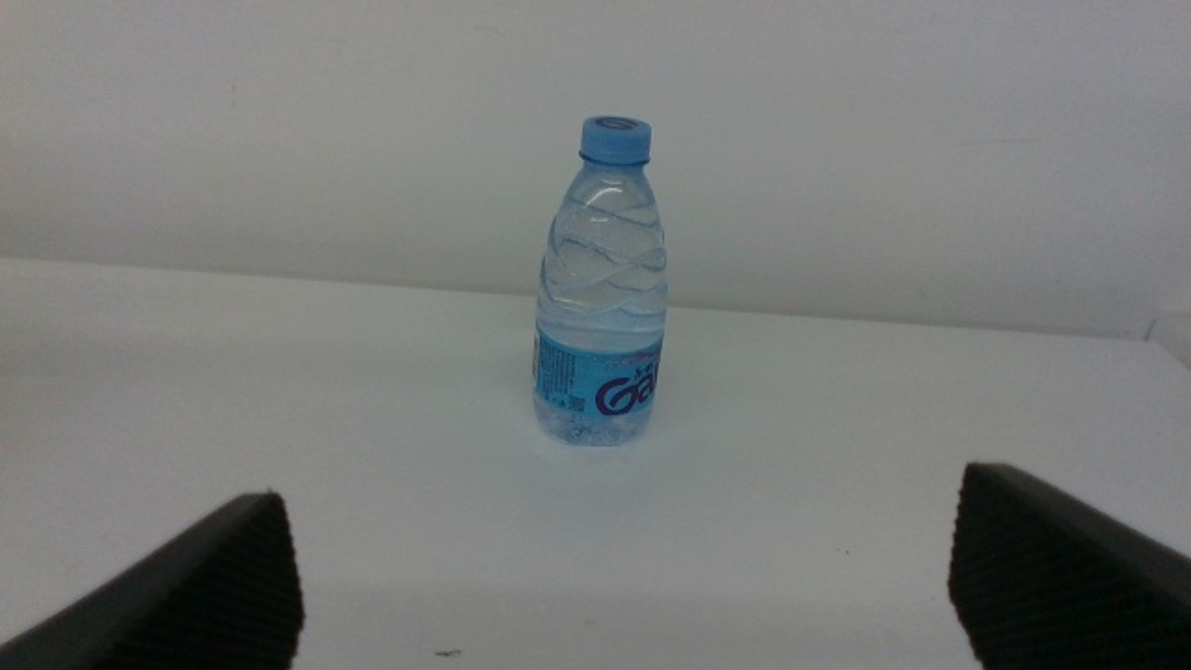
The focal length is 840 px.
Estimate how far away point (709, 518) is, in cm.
40.9
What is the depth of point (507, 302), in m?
0.61
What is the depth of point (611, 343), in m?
0.39
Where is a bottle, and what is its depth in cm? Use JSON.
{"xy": [602, 280], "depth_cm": 38.5}
